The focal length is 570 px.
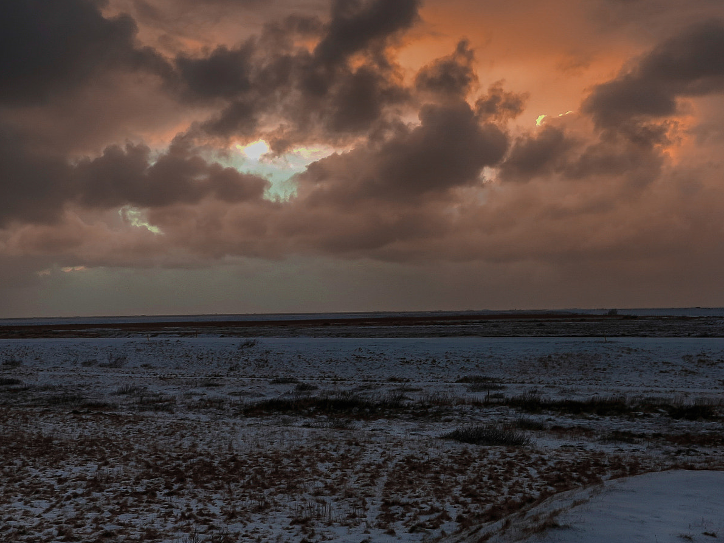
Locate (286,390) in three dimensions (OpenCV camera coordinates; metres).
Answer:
(-3.75, 6.26, 29.60)

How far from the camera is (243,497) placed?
1211 centimetres

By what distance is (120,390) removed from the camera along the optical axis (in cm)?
3084

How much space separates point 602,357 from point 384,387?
55.5ft

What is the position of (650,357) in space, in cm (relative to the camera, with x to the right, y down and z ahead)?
(1912, 580, 3525)

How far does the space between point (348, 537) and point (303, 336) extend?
5297cm

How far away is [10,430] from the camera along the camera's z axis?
19669 millimetres

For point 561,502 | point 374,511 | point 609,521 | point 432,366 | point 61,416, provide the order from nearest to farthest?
point 609,521 → point 561,502 → point 374,511 → point 61,416 → point 432,366

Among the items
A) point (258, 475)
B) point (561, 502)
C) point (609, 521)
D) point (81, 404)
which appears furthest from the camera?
point (81, 404)

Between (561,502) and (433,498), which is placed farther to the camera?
(433,498)

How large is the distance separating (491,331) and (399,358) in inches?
1135

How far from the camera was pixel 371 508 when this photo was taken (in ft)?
36.7

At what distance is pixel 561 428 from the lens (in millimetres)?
18299

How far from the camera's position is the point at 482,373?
3446 cm

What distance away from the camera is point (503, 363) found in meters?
37.2

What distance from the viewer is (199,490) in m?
12.6

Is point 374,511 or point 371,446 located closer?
point 374,511

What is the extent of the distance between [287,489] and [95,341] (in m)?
58.3

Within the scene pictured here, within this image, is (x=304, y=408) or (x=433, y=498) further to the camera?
(x=304, y=408)

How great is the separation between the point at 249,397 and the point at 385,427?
9.91 meters

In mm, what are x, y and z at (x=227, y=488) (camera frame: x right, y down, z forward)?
(-2915, 4885, 12754)

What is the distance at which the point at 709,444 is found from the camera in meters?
15.3

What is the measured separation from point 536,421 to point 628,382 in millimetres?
12057
